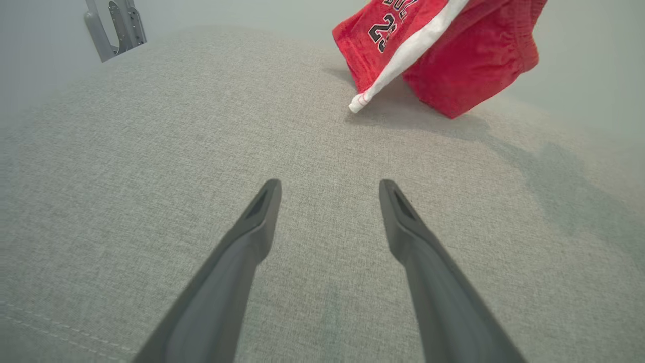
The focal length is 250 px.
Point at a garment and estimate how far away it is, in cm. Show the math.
Location: (457, 44)
Edges: (345, 58), (537, 58)
Span in pixels = 537 - 345 = 192 px
Actual span: about 17.7 cm
Depth = focal length * actual span / span in pixels = 250 * 17.7 / 192 = 23.0 cm
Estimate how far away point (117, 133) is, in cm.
18.9
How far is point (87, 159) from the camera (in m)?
0.170
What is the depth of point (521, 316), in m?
0.152
